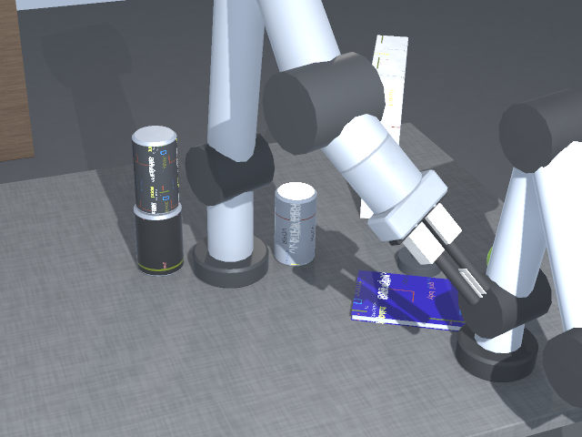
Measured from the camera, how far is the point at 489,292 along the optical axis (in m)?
1.277

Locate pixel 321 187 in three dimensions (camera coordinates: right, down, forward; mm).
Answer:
(56, -58, 1806)

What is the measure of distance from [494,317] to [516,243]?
0.110m

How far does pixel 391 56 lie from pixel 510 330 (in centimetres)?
56.4

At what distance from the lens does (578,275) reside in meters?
1.090

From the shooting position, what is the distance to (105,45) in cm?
506.1

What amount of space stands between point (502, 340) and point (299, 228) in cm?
37.5

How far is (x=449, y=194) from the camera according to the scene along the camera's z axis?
1.793 meters

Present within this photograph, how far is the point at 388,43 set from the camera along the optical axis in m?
1.721

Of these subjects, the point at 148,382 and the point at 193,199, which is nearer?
the point at 148,382

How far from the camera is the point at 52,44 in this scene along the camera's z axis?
16.620 feet

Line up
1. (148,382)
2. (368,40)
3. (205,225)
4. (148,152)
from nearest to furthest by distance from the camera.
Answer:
(148,382), (148,152), (205,225), (368,40)

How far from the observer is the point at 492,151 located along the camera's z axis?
408.8 centimetres

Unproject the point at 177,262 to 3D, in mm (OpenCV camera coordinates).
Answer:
(-178, 69, 1537)

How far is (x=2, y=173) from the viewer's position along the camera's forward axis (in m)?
3.820

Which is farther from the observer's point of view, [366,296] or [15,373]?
[366,296]

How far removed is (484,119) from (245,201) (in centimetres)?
306.7
